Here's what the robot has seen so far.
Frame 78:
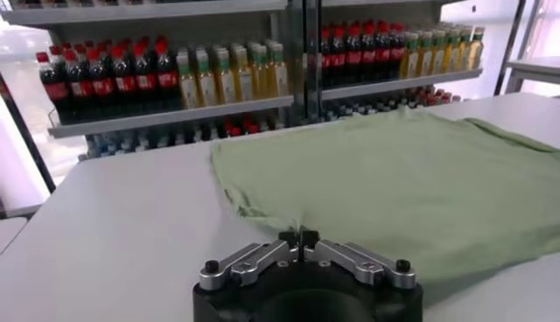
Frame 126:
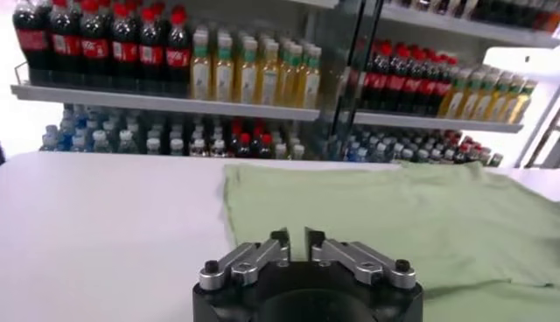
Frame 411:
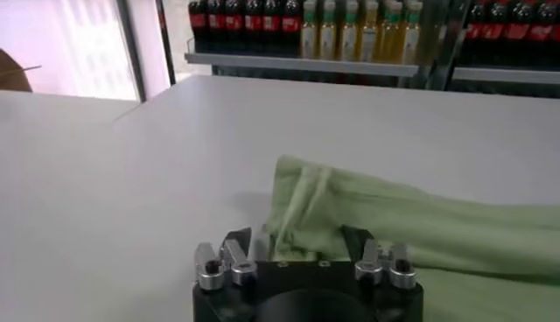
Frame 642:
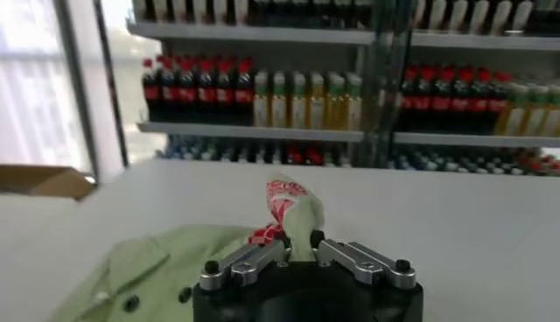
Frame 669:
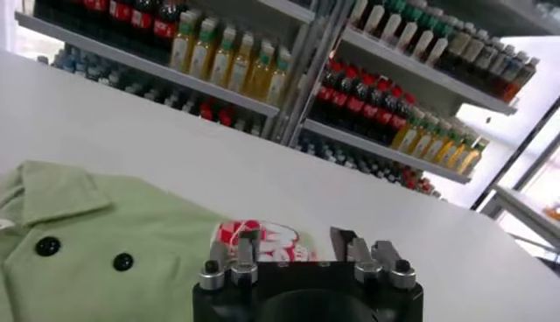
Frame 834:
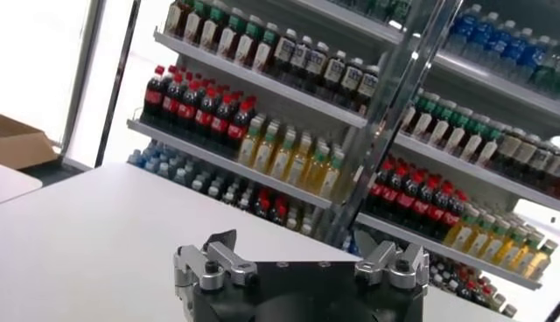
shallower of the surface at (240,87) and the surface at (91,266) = the surface at (91,266)
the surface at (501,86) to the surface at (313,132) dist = 0.80 m
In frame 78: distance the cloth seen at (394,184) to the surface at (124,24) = 1.26 m
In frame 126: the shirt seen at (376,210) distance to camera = 0.39 m
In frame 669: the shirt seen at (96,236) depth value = 0.27 m
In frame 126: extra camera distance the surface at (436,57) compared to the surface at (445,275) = 0.77 m
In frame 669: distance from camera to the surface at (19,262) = 0.22 m
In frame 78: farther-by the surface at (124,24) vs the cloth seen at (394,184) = 0.73 m
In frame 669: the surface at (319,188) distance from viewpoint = 0.53 m
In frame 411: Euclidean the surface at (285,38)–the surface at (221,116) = 0.73 m
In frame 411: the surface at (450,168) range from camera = 0.35 m
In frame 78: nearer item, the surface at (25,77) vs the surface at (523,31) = the surface at (25,77)
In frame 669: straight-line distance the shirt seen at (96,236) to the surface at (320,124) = 0.97 m
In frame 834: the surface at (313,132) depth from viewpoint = 1.47 m
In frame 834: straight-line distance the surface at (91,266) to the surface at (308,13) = 1.22 m
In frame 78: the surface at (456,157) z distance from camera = 0.52 m
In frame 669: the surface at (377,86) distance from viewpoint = 1.16 m
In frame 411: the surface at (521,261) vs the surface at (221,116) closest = the surface at (521,261)
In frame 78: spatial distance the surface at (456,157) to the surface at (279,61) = 0.80 m
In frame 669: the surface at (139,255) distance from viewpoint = 0.27 m
